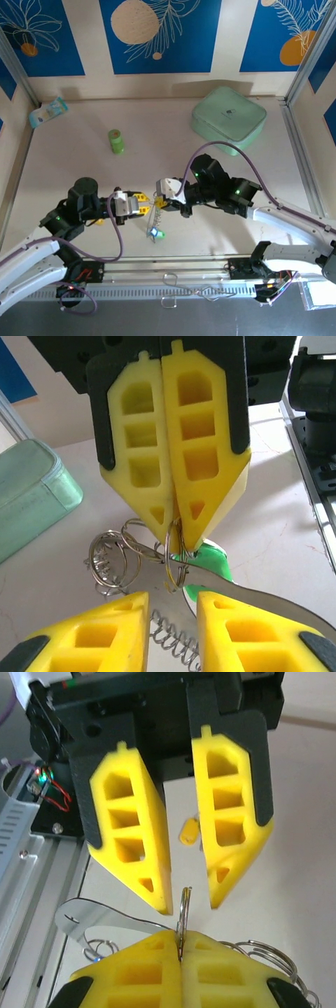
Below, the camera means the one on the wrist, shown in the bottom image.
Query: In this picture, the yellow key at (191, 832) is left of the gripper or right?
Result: right
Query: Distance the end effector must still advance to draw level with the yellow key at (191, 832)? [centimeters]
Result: 29.1
